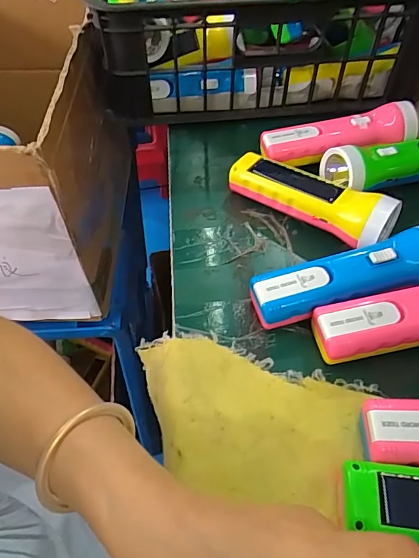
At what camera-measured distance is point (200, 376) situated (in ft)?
1.07

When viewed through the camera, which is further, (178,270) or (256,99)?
(256,99)

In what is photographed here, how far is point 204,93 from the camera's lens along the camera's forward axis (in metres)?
0.51

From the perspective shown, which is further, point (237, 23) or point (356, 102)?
point (356, 102)

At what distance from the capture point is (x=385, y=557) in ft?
0.54

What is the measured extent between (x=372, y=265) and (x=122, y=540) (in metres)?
0.26

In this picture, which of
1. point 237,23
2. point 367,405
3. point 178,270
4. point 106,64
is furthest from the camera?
point 106,64

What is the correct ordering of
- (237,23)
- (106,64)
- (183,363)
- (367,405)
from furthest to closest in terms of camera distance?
(106,64) → (237,23) → (183,363) → (367,405)

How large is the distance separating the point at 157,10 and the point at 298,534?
0.44m

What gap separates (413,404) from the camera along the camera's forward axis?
284 mm

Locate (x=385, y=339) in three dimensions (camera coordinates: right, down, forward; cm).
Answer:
(12.8, 4.4, 31.7)

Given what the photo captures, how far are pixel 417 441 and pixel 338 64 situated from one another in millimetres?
423

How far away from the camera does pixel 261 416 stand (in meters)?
0.31

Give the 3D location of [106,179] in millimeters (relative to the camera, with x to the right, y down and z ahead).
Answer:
(-133, -128, 560)

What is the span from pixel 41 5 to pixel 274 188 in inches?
17.02

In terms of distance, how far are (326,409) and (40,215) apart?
1.019ft

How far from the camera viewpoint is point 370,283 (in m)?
0.34

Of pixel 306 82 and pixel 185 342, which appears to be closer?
pixel 185 342

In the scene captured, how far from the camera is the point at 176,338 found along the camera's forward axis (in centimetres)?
35.0

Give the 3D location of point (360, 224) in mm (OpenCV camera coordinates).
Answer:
(132, -48, 380)

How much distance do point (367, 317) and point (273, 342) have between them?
75 millimetres

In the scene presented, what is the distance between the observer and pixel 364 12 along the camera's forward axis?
44.5 cm

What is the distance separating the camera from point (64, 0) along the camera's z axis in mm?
574
